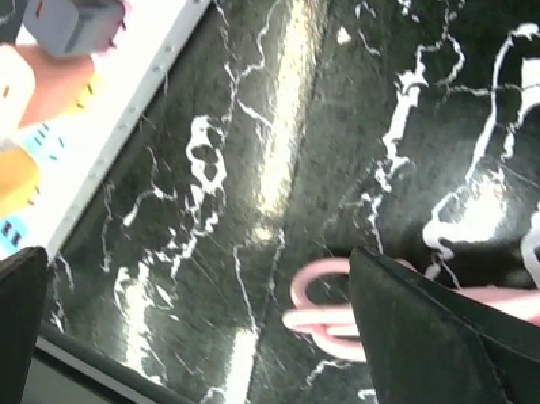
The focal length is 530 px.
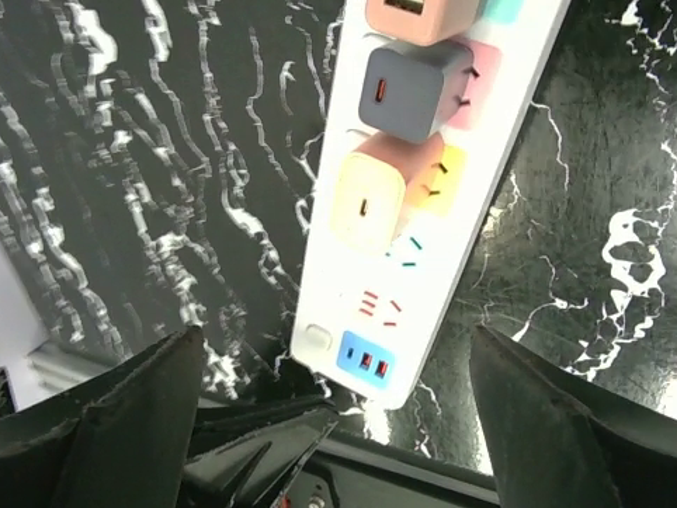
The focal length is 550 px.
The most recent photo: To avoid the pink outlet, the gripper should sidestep left.
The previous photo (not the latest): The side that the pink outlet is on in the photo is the left.
